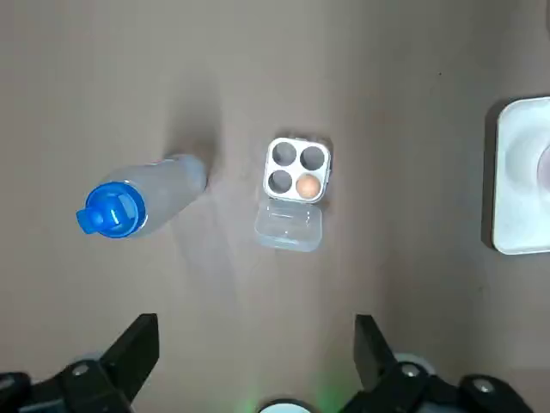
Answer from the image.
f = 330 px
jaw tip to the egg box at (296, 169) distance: 425 mm
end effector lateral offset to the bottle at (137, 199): left 151 mm
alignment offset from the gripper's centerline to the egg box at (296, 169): right 35 mm, up 68 mm
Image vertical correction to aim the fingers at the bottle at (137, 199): up
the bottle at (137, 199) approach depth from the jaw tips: 219 mm
